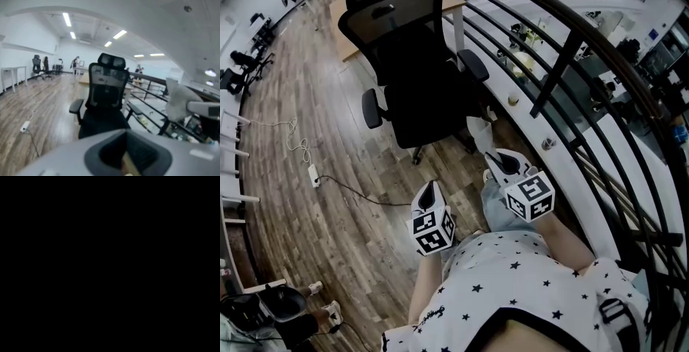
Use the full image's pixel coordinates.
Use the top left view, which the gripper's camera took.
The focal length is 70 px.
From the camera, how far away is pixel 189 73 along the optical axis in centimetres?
326.7

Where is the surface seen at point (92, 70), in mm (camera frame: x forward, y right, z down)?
(873, -205, -211)

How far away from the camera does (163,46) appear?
1944mm

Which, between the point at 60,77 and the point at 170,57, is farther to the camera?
the point at 60,77

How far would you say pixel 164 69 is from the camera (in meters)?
4.55

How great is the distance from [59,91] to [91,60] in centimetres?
428.9

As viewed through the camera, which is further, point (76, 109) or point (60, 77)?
point (60, 77)

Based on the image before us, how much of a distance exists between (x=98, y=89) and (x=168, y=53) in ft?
10.16

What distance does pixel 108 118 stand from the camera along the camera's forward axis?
0.78 m

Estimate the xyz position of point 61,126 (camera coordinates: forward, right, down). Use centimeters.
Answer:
(101.6, -80.5, 58.6)

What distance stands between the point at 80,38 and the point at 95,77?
19.918 feet

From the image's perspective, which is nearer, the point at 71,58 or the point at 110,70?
the point at 110,70

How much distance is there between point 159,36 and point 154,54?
367.0 centimetres

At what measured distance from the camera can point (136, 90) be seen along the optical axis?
2795mm

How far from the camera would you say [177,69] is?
373.3 cm

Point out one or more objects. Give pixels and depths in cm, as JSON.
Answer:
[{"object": "chair", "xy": [105, 99], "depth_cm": 90.5}, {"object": "cloth", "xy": [179, 101], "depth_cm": 12.9}]

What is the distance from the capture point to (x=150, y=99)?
9.773 feet

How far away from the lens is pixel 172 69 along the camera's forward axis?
4.04 m
